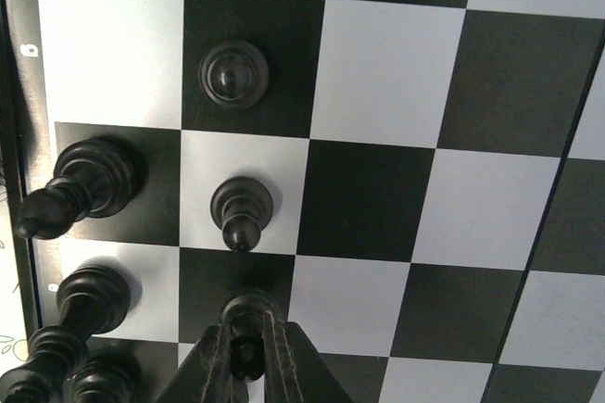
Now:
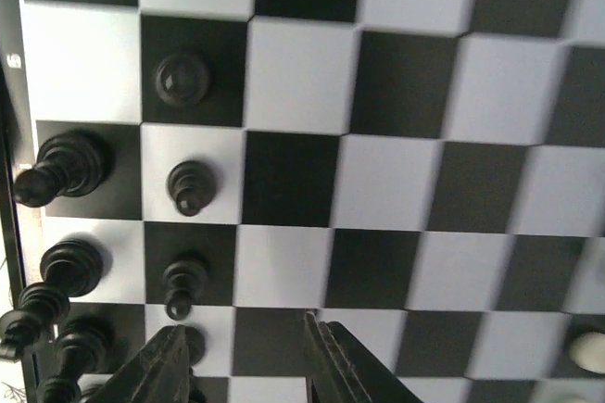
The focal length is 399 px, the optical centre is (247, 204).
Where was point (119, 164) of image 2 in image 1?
[152, 178]
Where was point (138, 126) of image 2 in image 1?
[178, 131]
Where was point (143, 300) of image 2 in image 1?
[176, 338]
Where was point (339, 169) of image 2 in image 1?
[426, 190]
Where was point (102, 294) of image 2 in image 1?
[128, 329]
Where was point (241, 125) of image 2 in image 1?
[306, 133]
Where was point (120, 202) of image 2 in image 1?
[153, 223]
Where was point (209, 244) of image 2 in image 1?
[260, 276]
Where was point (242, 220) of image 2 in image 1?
[301, 250]
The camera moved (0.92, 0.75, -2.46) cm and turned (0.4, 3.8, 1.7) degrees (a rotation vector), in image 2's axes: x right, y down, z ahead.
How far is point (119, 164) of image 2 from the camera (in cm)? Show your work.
In image 1: (152, 178)
Lens distortion: small
With the camera's turn undone = (152, 178) rotated by (-0.4, -3.8, -1.7) degrees = (123, 184)
Shift in y = 184 - 164 = 20 px
Pixels from centre = 184 - 204 = -20 px
Depth = (focal length * move down - pixels from centre * move ahead) / shift = (399 * 0.75 - (-20) * (-2.46)) / 20 = (299.25 - 49.2) / 20 = 250.05 / 20 = 12.5 cm
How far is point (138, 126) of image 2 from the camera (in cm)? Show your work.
In image 1: (178, 131)
Lens distortion: small
With the camera's turn undone = (178, 131) rotated by (-0.4, -3.8, -1.7) degrees = (148, 135)
Shift in x = 148 - 138 = 10 px
Pixels from centre = 148 - 247 = -99 px
Depth = (focal length * move right - pixels from centre * move ahead) / shift = (399 * 0.92 - (-99) * (-2.46)) / 10 = (367.08 - 243.54) / 10 = 123.54 / 10 = 12.4 cm
